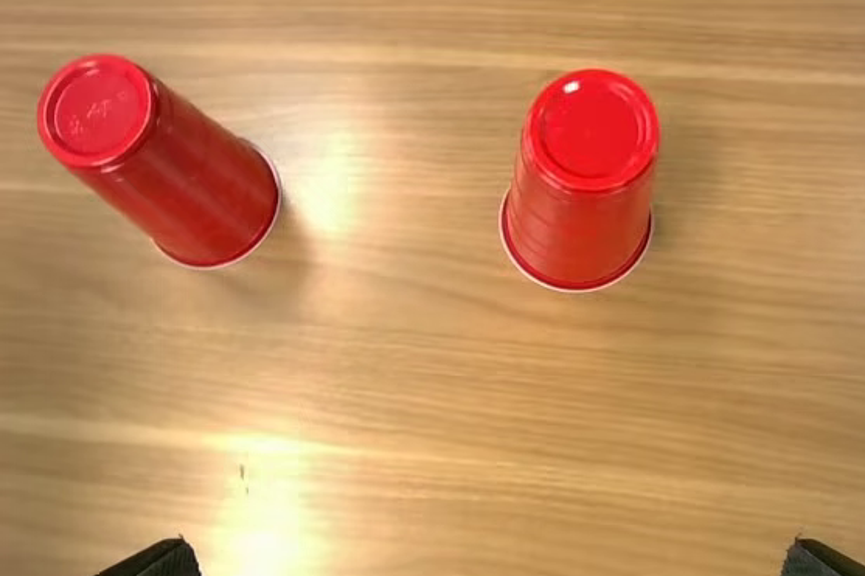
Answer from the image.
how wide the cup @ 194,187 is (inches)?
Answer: 2.8 inches
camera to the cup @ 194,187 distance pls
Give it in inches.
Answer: 13.4 inches
